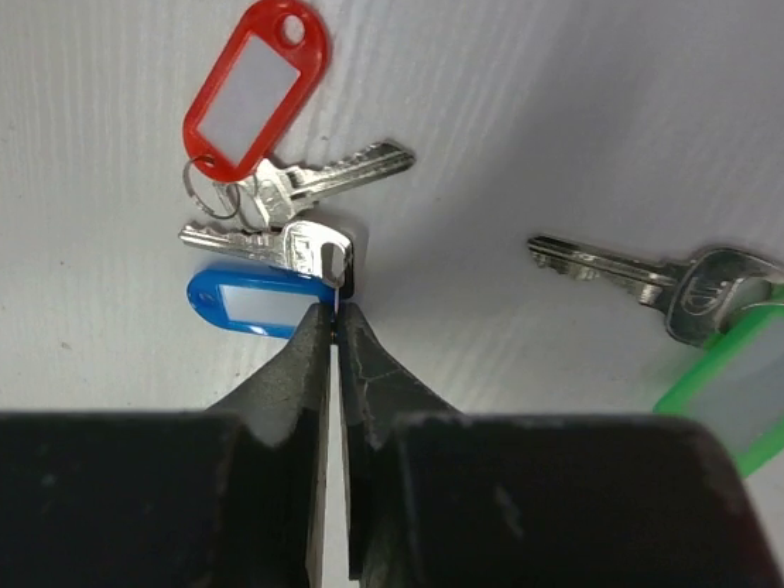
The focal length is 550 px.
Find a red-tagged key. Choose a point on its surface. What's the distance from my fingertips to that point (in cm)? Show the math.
Where the fingertips would meet: at (334, 313), depth ≈ 14.9 cm
Red-tagged key: at (274, 58), depth ≈ 12.4 cm
Ahead = object depth − fingertip depth = 12.4 − 14.9 = -2.5 cm
Right of the fingertips ≈ -1.3 cm
Down from the fingertips ≈ -6.0 cm
Distance = √(ahead² + right² + down²) = √((-2.5)² + (-1.3)² + (-6.0)²) = 6.6 cm
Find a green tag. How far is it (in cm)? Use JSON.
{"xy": [739, 389], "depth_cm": 11.8}
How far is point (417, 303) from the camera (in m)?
0.145
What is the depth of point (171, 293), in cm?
17.0
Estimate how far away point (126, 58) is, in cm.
13.7
